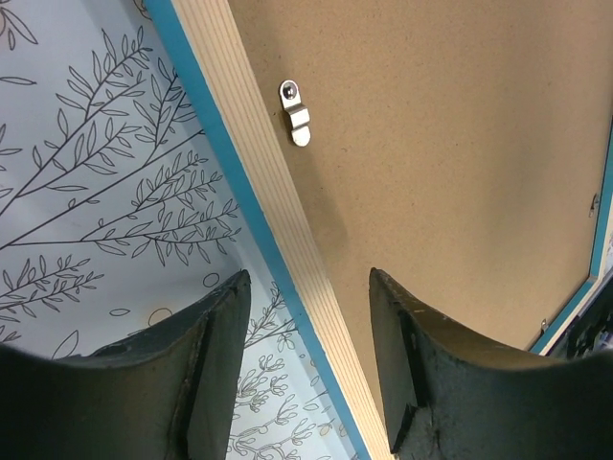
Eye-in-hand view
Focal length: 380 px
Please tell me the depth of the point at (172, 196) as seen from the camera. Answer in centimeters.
12.5 cm

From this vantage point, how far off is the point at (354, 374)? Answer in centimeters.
18.2 cm

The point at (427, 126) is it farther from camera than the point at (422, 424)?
Yes

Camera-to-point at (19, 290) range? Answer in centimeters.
10.7 cm

